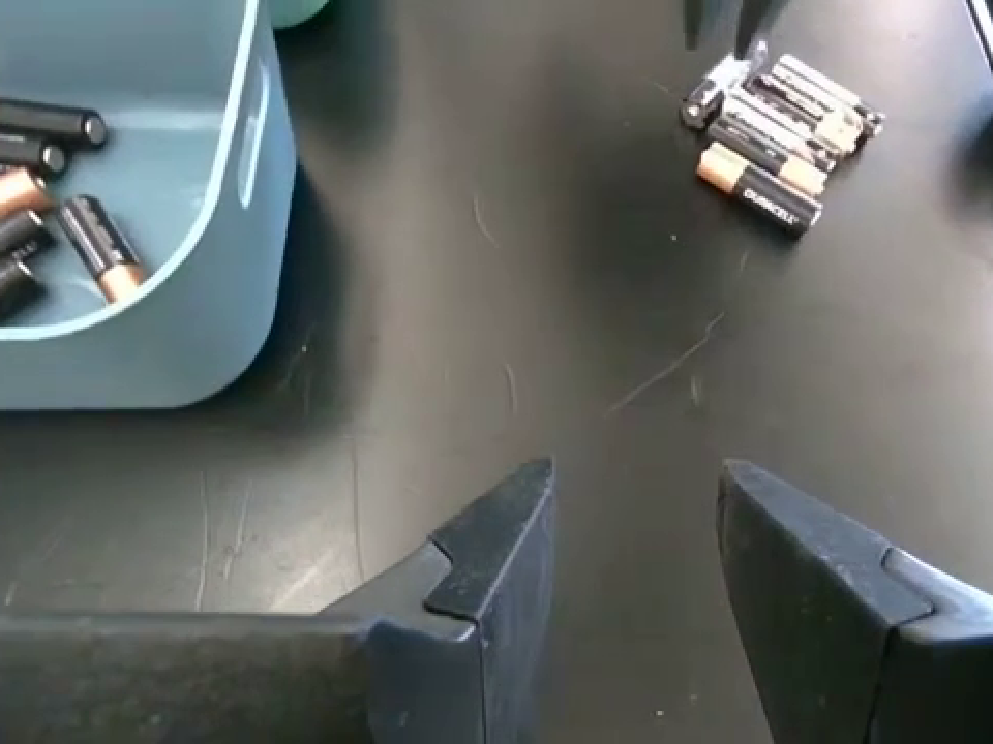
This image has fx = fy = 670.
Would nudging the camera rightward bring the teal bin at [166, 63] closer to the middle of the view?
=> no
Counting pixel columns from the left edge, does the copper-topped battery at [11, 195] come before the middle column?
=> yes
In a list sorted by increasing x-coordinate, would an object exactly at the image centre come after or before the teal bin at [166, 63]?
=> after
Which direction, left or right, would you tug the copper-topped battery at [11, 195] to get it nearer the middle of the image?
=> right
